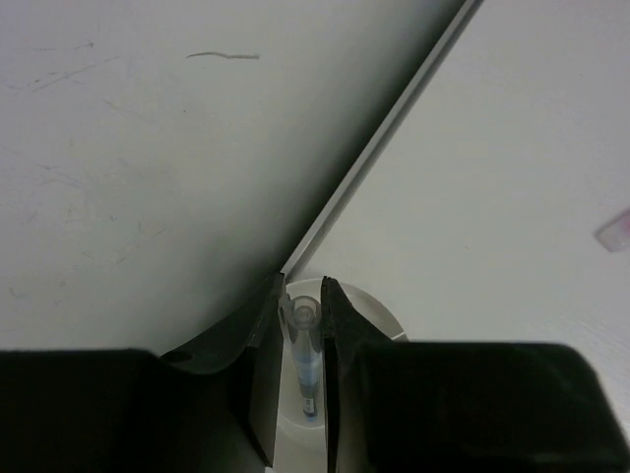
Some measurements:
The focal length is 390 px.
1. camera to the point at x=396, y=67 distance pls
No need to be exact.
52cm
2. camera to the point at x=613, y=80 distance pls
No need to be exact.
39cm
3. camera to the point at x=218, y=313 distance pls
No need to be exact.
48cm
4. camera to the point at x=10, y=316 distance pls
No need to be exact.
26cm
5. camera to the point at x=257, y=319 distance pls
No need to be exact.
10cm
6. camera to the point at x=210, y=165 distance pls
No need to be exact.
34cm
